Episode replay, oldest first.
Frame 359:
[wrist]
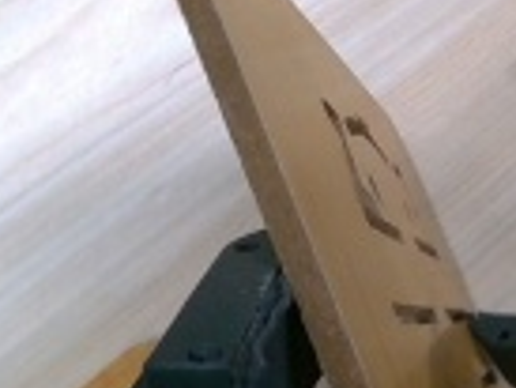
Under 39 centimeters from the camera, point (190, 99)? Yep.
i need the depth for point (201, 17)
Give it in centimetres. Looks like 8.6 centimeters.
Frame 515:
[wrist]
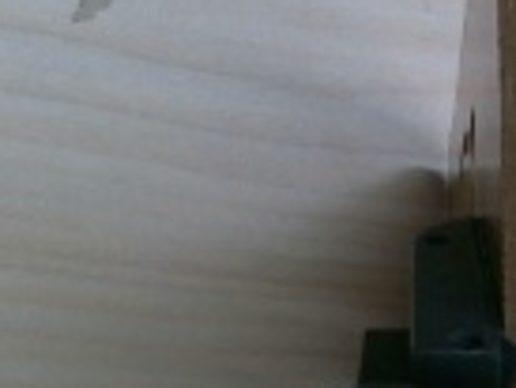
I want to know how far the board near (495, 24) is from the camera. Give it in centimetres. Looks like 8.7 centimeters.
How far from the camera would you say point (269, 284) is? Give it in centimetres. Approximately 19.8 centimeters.
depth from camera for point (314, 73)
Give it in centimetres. It's roughly 21.3 centimeters from the lens.
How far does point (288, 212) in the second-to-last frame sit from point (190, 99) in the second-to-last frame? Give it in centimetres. Best guess: 15.0 centimeters.
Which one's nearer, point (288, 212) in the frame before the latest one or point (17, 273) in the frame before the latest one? Point (288, 212) in the frame before the latest one is in front.
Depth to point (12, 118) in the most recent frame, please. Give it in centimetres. The depth is 19.6 centimeters.
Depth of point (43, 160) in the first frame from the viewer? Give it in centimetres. Somewhere near 22.1 centimeters.
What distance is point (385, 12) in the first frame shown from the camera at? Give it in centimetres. The camera is 24.3 centimeters from point (385, 12) in the first frame shown.
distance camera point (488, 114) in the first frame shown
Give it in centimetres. It's roughly 23.4 centimeters from the lens.
